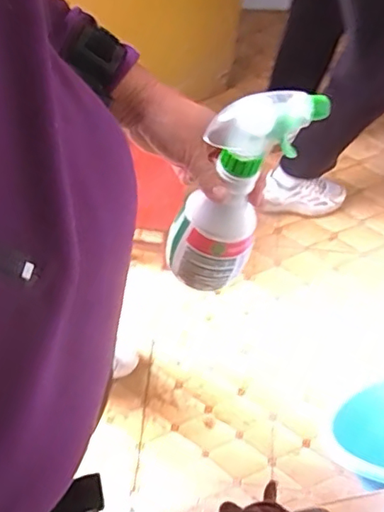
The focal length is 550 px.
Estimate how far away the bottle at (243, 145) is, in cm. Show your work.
Edges: (292, 90), (184, 285)
Real size ≈ 18.8 cm
Size in the image = √((292 - 184)² + (285 - 90)²) = 223 px
Distance = focal length × real size / size in the image = 550 × 18.8 / 223 = 46.4 cm
